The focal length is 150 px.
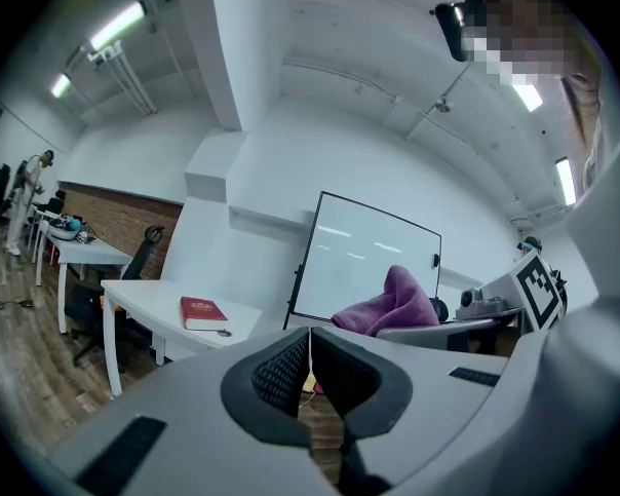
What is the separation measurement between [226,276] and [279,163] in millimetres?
1108

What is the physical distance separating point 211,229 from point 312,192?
876 mm

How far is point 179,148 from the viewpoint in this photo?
1.228 m

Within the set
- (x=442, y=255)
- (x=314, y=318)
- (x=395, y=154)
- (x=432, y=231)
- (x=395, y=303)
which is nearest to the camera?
(x=395, y=303)

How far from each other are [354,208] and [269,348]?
1187mm

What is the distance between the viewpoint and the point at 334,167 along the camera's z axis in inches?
53.58

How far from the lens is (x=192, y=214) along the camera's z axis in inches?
42.83

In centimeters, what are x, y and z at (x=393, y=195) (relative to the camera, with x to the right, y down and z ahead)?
(83.1, -52.4, 140.1)

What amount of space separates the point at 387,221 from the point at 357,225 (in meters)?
0.274

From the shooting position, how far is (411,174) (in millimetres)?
1502

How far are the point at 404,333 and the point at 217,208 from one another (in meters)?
1.367

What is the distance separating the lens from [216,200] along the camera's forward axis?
1.129 meters

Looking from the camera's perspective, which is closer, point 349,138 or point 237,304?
point 237,304

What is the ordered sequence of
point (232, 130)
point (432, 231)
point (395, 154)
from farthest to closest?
point (395, 154)
point (432, 231)
point (232, 130)

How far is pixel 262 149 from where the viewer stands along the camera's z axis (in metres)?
1.297

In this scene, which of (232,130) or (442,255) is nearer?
(232,130)

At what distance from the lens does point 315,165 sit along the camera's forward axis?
52.67 inches

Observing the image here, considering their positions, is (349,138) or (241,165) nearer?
(241,165)

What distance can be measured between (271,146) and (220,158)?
515 millimetres

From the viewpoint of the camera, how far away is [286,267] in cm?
130.2

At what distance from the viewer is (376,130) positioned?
155.8 cm

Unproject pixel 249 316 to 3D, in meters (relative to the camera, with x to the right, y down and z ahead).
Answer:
(-0.358, 0.411, 0.840)

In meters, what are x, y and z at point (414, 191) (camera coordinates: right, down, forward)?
(1.130, -0.617, 1.458)
